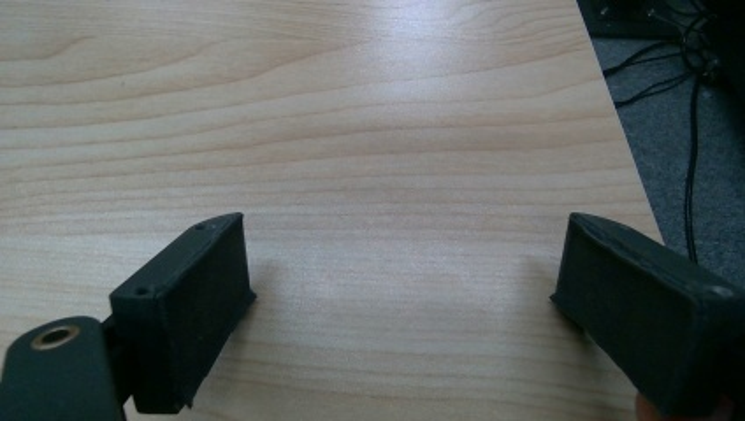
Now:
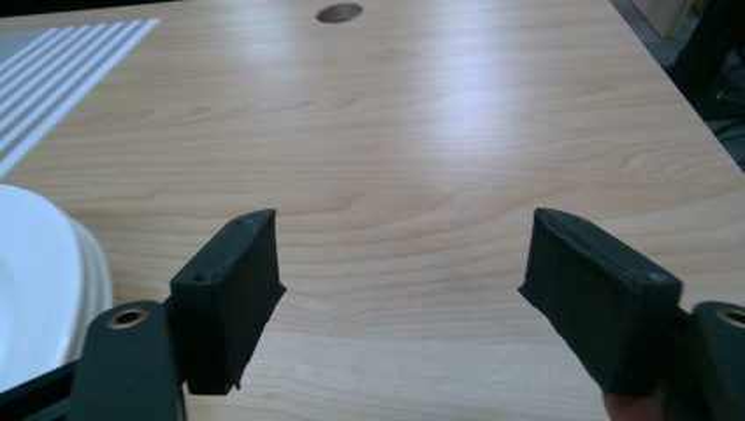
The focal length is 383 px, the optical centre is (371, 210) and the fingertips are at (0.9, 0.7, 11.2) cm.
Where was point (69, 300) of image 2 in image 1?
out of view
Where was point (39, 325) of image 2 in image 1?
out of view
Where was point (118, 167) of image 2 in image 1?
out of view
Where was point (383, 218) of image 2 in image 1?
[103, 71]
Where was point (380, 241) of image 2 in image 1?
[85, 101]
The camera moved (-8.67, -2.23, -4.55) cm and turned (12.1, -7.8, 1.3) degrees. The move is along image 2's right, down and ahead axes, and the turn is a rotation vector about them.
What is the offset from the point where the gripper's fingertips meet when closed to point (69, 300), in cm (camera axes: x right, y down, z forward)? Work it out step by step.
Same point in image 1: out of view, so can't triangulate
Depth by eye ≈ 13.2 cm
Right of the camera = (x - centre x) * depth / focal length = (69 - 371) * 13.2 / 383 = -10.4 cm
Down from the camera = (y - centre y) * depth / focal length = (300 - 210) * 13.2 / 383 = 3.1 cm
Offset = (right, down, depth) - fingertips = (-10.4, 3.1, 13.2) - (0.9, 0.7, 11.2) = (-11.3, 2.4, 2.0) cm
Between the fingers? no
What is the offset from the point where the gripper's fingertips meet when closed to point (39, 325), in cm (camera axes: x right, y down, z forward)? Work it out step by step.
Same point in image 1: out of view, so can't triangulate
Depth by eye ≈ 12.8 cm
Right of the camera = (x - centre x) * depth / focal length = (39 - 371) * 12.8 / 383 = -11.1 cm
Down from the camera = (y - centre y) * depth / focal length = (325 - 210) * 12.8 / 383 = 3.8 cm
Offset = (right, down, depth) - fingertips = (-11.1, 3.8, 12.8) - (0.9, 0.7, 11.2) = (-12.0, 3.1, 1.6) cm
Between the fingers? no
